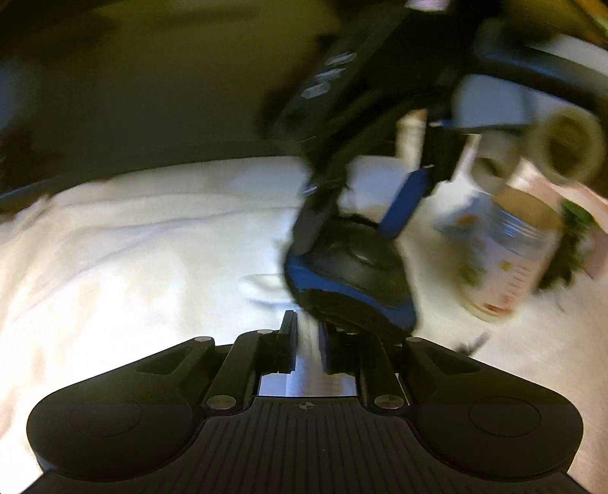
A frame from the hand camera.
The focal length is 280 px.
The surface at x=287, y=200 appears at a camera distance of 292 mm.
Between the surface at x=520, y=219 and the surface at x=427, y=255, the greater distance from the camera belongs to the surface at x=427, y=255.
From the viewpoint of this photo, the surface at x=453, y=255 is 282 mm away.
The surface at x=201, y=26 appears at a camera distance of 178 mm.
